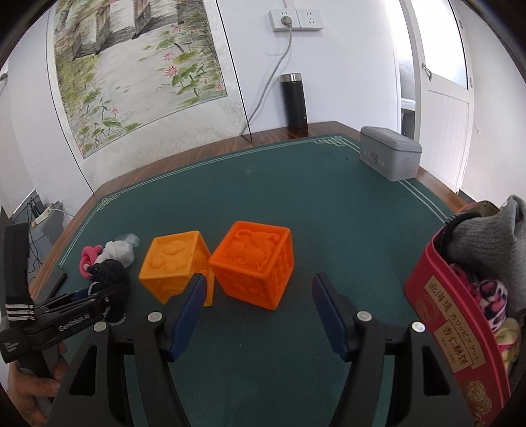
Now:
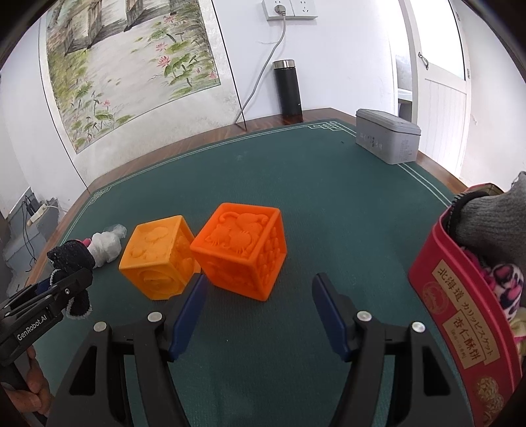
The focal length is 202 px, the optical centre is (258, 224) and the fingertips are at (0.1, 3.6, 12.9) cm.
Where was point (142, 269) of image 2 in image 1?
[162, 279]
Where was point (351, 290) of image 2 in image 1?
[351, 296]
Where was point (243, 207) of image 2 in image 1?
[257, 226]
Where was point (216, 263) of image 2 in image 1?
[232, 276]
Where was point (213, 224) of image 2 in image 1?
[229, 240]
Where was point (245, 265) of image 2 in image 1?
[259, 279]
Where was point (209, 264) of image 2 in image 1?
[225, 277]
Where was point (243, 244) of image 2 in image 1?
[258, 260]
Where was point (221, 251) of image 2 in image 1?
[237, 265]
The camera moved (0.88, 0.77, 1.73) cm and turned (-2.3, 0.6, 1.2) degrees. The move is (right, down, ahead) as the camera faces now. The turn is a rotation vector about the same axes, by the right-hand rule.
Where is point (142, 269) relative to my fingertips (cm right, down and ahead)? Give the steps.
Same point in image 1: (162, 279)
Lens distortion: too large to triangulate
Depth by eye ≈ 13.7 cm
Right of the camera ≈ -9.1 cm
Down from the camera ≈ 3.5 cm
Offset = (right, down, depth) - fingertips = (-9.1, 3.5, 13.7) - (0.1, 3.6, 12.9) = (-9.2, -0.1, 0.8) cm
Would the fingertips close on that exact spot? no
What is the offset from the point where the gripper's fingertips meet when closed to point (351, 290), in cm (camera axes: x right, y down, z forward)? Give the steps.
Same point in image 1: (351, 296)
Lens distortion: too large to triangulate
Depth by eye ≈ 14.4 cm
Right of the camera ≈ 7.4 cm
Down from the camera ≈ 5.3 cm
Offset = (right, down, depth) - fingertips = (7.4, 5.3, 14.4) - (0.1, 3.6, 12.9) = (7.3, 1.7, 1.5) cm
Would the fingertips close on that exact spot? no
